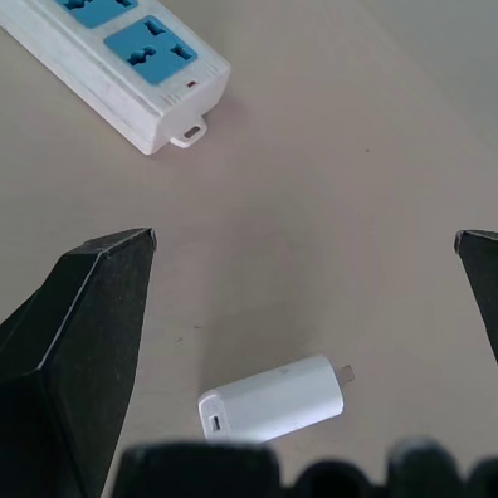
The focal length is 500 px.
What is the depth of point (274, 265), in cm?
22.3
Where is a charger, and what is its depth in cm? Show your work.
Pixel: (272, 399)
Opposite edges: (267, 371), (287, 432)
Apparent size = √((287 − 267)² + (432 − 371)²) = 64 px
Real size ≈ 2.2 cm
Depth = focal length × real size ÷ apparent size = 500 × 2.2 ÷ 64 = 17.2 cm
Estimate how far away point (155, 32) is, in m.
0.21
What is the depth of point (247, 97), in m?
0.25
